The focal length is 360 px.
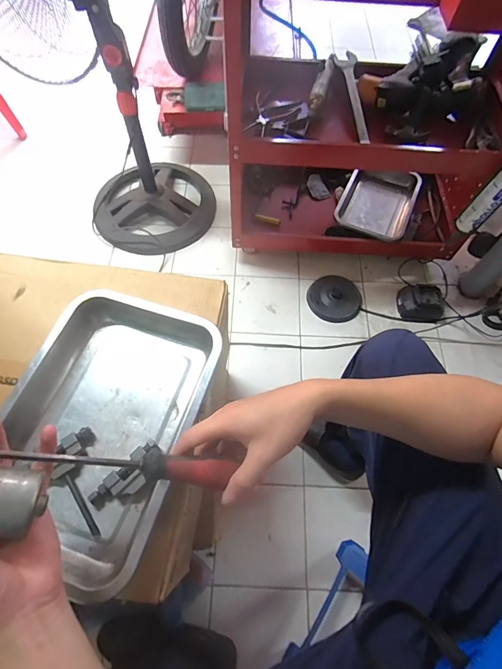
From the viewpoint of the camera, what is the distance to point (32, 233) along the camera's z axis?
112.5cm

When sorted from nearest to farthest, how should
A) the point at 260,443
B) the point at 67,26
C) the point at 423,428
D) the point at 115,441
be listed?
the point at 260,443
the point at 423,428
the point at 115,441
the point at 67,26

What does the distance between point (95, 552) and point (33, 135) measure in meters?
1.528

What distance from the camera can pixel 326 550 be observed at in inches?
29.93

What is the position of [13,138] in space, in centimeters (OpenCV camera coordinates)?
(-88.9, -73.2, 133.0)

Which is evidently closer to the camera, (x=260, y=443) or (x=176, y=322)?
(x=260, y=443)

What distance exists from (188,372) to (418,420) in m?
0.277

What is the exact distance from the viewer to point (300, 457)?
85.6 centimetres

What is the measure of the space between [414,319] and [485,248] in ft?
0.931

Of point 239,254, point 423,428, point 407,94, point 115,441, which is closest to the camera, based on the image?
point 423,428

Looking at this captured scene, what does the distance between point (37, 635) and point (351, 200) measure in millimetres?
1202

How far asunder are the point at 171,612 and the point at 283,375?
21.80 inches

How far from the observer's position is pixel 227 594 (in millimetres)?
720

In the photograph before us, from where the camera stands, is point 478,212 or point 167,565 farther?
point 478,212

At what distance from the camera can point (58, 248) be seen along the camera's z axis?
3.645 ft

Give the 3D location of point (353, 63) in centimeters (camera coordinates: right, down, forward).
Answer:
(25.4, -67.6, 88.5)

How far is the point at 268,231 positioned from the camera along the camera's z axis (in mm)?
1119

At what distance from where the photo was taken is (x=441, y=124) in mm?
900

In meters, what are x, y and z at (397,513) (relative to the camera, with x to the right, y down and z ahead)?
(0.173, 0.211, 0.419)

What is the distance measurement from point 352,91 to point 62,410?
935mm

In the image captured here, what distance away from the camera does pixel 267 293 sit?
1069 millimetres

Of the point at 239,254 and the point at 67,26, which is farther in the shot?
the point at 239,254

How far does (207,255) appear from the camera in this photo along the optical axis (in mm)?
1131
